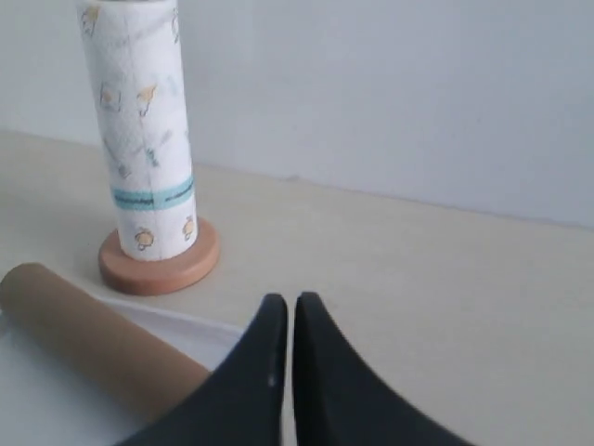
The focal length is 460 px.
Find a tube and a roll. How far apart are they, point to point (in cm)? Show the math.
Tube: pixel (93, 338), depth ≈ 35.9 cm
Roll: pixel (140, 121), depth ≈ 40.4 cm
Difference in the image plane ≈ 17.9 cm
Depth difference = 40.4 - 35.9 = 4.5 cm
Straight-line distance = √(difference in the image plane² + depth difference²) = √(17.9² + 4.5²) = 18.5 cm
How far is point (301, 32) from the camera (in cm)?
57.0
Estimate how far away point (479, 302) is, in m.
0.469
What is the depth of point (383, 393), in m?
0.074
